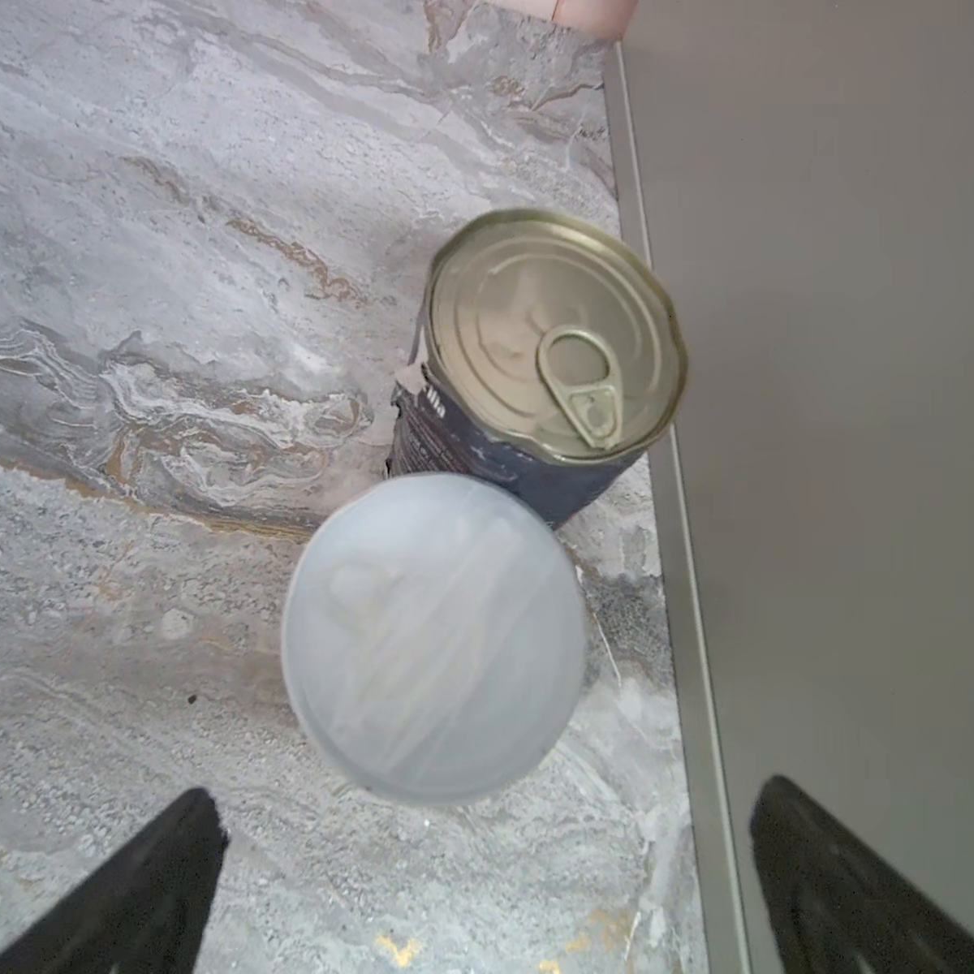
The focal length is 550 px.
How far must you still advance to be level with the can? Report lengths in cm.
7.6 cm.

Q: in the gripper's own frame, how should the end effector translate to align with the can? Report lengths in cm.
Right 1.6 cm; up 5.1 cm.

